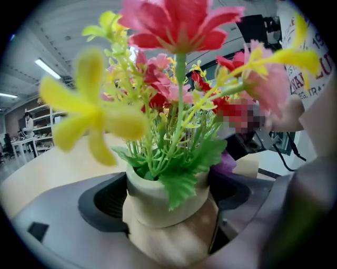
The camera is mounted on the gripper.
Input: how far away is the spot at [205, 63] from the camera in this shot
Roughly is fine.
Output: 1.9 m
